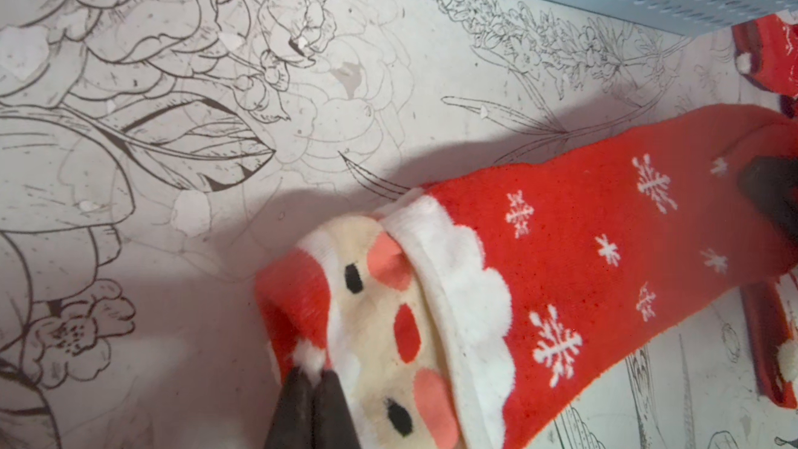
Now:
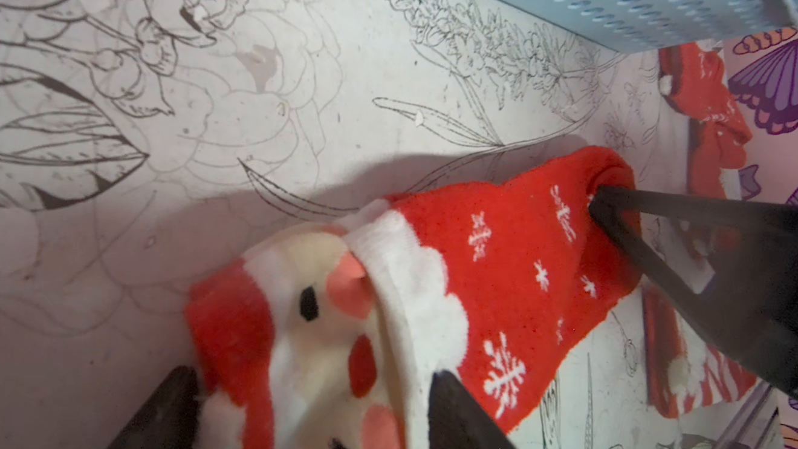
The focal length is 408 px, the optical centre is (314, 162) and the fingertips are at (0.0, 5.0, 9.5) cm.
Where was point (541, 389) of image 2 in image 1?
[607, 362]
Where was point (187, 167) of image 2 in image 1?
[302, 159]
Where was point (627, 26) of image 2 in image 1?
[686, 9]
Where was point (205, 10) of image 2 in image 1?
[306, 39]
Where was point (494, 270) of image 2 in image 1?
[539, 245]
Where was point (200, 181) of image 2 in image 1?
[312, 170]
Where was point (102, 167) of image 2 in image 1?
[245, 160]
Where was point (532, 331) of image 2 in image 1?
[594, 305]
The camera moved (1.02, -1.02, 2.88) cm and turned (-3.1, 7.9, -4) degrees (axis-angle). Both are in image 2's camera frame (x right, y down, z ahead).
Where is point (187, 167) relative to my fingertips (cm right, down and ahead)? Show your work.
Match in image 1: (302, 159)
Lens distortion: small
Corrected for the turn = (302, 159) rotated by (3.1, -7.9, 4) degrees = (246, 134)
Shift in x = 246 - 187 = 59 px
Pixels from centre = 246 - 314 = -68 px
Depth = (focal length × move right - pixels from centre × move ahead) / shift = (408 × 1.02 - (-68) × 2.88) / 59 = (416.16 - (-195.84)) / 59 = 612 / 59 = 10.4 cm
Right of the camera = (x - centre x) × depth / focal length = (187 - 314) × 10.4 / 408 = -3.2 cm
Down from the camera = (y - centre y) × depth / focal length = (167 - 162) × 10.4 / 408 = 0.1 cm
From the fingertips = (right, down, depth) - fingertips = (-3.2, 0.1, 10.4) - (0.0, 5.0, 9.5) = (-3.2, -4.9, 0.9) cm
Would closing now pinch that exact spot? no
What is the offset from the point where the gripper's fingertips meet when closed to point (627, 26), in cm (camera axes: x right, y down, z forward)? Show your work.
Match in image 1: (686, 9)
Lens distortion: small, but non-square pixels can throw off triangulation
Estimated depth ≈ 22.3 cm
Right of the camera ≈ 17.3 cm
Down from the camera ≈ -7.0 cm
From the fingertips = (right, down, depth) - fingertips = (17.3, -7.0, 22.3) - (0.0, 5.0, 9.5) = (17.3, -12.0, 12.8) cm
Would closing now pinch that exact spot? no
